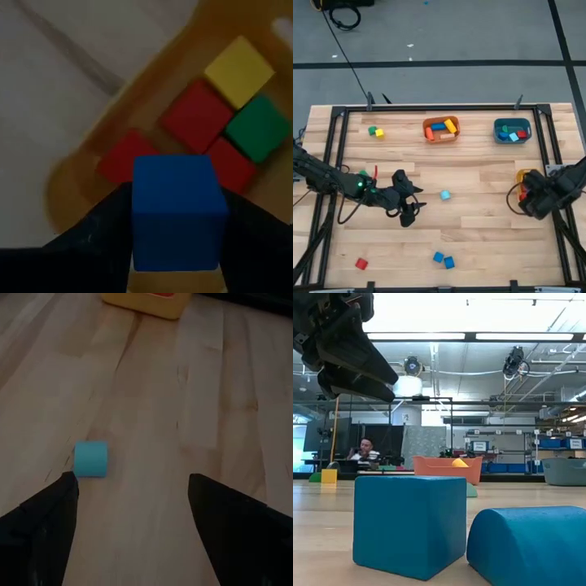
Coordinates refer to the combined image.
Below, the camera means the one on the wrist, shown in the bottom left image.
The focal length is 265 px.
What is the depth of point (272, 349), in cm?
40.7
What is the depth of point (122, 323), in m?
0.395
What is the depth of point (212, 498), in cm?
8.7
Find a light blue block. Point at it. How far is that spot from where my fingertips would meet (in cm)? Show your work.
Where the fingertips would meet: pixel (138, 488), depth: about 11.0 cm
Light blue block: pixel (91, 459), depth: about 23.4 cm
Forward = object depth - fingertip depth = 23.4 - 11.0 = 12.4 cm
Right of the fingertips: about -2.9 cm
Down from the fingertips: about -0.4 cm
Straight-line distance = sqrt(forward^2 + right^2 + down^2) = sqrt(12.4^2 + (-2.9)^2 + (-0.4)^2) = 12.7 cm
